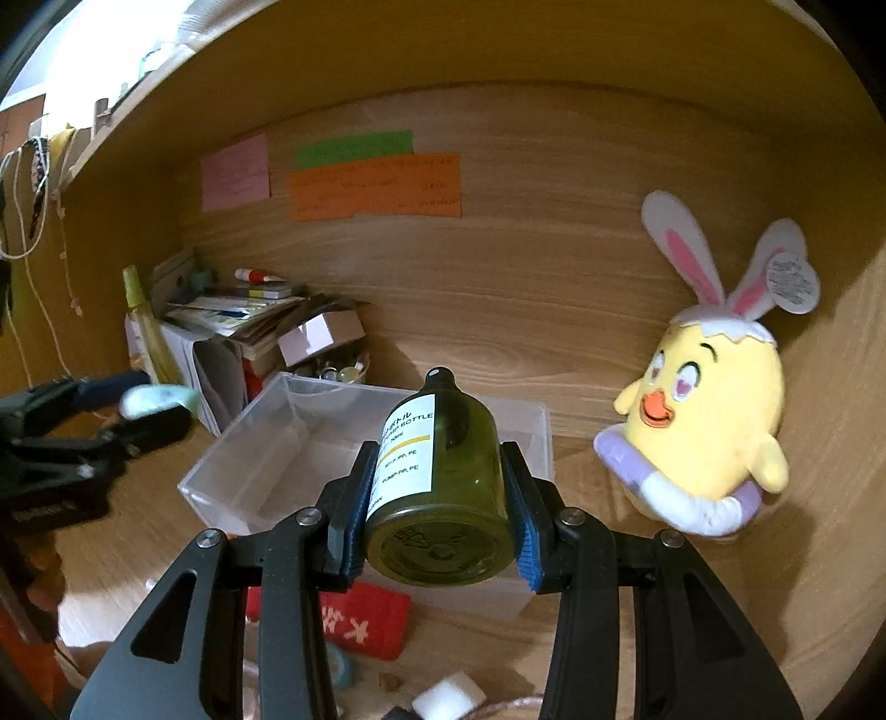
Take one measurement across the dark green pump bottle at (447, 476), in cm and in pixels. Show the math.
Physical span ≈ 3.6 cm
Edges: (372, 483), (502, 471)
Span in the image = √((502 - 372)² + (483 - 471)²) = 131 px
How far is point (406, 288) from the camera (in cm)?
36.2
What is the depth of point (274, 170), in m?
0.330
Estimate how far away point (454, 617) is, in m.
0.192
